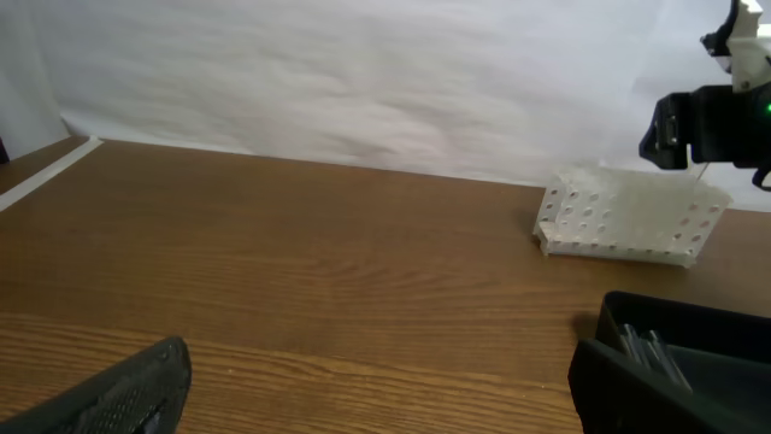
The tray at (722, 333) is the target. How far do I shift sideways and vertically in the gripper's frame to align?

Right: 28.2 cm, down: 16.1 cm

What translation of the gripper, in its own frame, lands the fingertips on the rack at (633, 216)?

Right: 26.6 cm, down: 11.9 cm, forward: 33.7 cm

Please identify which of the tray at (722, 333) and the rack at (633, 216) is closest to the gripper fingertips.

The tray

